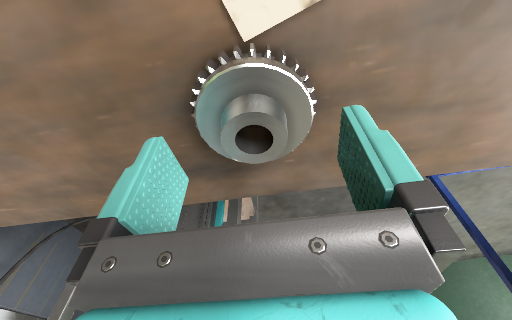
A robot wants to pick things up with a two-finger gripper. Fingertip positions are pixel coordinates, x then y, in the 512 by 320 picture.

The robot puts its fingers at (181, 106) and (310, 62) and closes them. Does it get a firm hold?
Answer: Yes

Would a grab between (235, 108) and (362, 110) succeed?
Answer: No

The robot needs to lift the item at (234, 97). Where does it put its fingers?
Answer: [[190, 110], [317, 110]]

